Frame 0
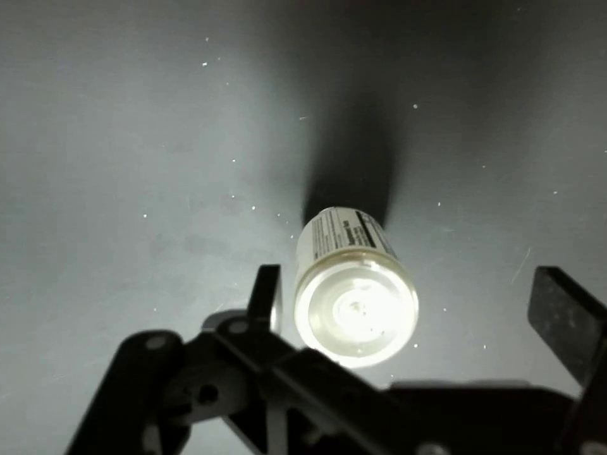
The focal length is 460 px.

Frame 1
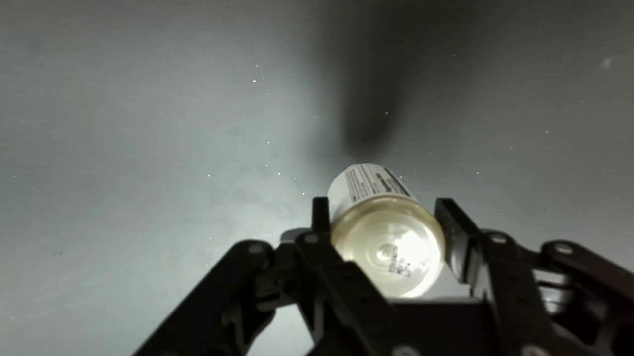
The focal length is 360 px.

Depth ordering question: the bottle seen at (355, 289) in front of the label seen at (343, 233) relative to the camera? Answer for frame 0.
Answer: Yep
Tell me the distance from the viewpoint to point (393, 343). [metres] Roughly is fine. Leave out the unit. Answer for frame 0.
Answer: 0.18
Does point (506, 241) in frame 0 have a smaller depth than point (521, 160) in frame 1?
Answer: Yep
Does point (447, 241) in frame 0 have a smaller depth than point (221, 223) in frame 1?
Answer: Yep
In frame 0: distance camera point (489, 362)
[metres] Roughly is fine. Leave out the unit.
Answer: 0.30
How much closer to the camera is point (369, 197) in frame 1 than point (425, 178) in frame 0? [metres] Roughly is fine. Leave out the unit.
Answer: 0.11
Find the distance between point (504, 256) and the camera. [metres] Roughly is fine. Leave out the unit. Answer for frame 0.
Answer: 0.29
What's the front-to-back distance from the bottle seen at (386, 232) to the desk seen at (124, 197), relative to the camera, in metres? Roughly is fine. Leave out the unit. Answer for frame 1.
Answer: 0.18
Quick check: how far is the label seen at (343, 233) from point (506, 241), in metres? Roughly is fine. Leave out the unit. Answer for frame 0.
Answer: 0.13
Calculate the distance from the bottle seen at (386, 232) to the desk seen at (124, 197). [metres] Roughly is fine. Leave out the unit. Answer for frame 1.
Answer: 0.27
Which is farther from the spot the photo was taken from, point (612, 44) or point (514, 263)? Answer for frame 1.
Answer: point (612, 44)
